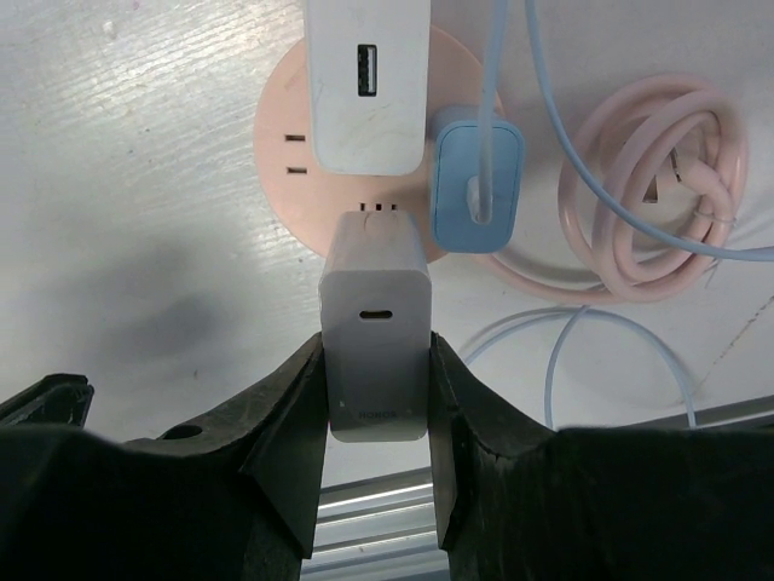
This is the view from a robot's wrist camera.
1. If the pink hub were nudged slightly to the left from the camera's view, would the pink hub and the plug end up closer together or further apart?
Further apart
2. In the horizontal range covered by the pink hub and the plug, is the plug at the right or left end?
Right
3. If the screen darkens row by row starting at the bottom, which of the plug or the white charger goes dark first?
The white charger
